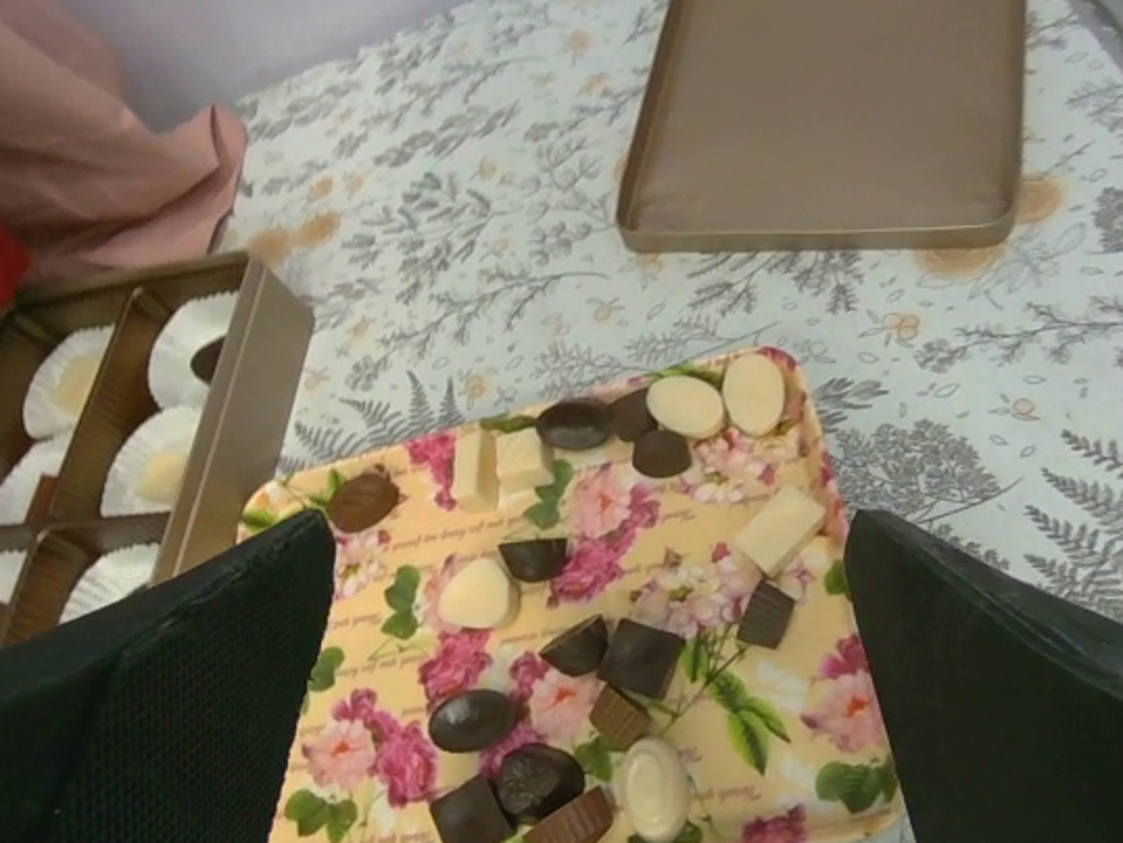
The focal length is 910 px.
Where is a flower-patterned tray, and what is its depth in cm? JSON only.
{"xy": [769, 723], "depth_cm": 35.0}
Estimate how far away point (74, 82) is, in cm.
50.9
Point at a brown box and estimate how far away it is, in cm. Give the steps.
Position in the image: (825, 138)
Edge pixels: (650, 81), (1021, 81)
Apparent size = 1021 − 650 = 371 px
Physical size ≈ 20.9 cm
Depth = focal length × physical size ÷ apparent size = 910 × 20.9 ÷ 371 = 51.3 cm
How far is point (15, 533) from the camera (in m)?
0.474
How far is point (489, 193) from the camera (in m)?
0.555
